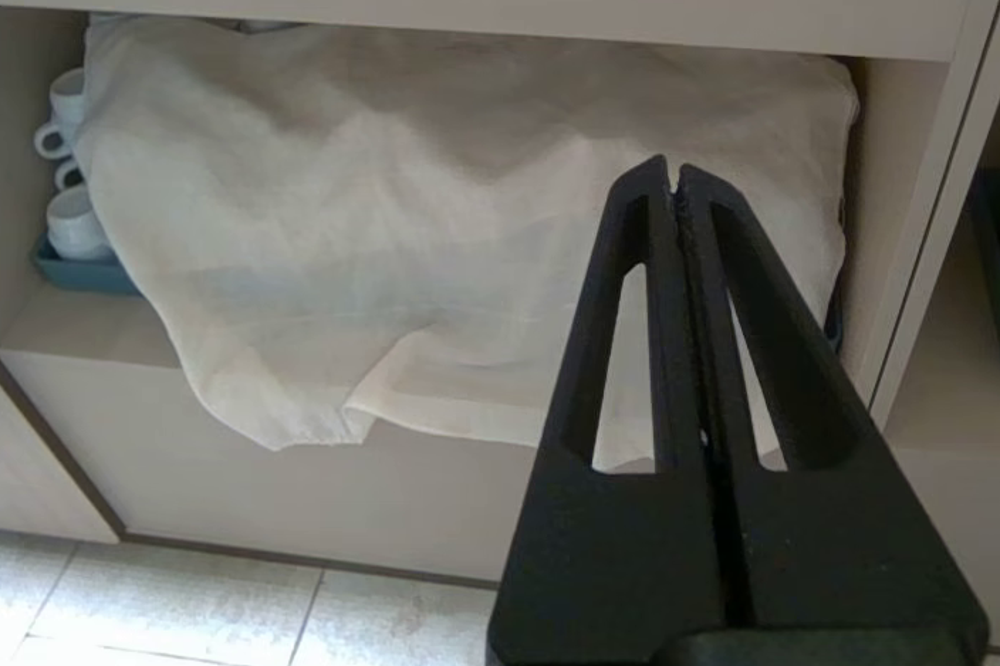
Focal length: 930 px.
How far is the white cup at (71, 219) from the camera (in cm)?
91.7
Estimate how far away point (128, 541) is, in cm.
112.7
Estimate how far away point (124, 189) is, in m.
0.846
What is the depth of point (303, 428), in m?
0.865
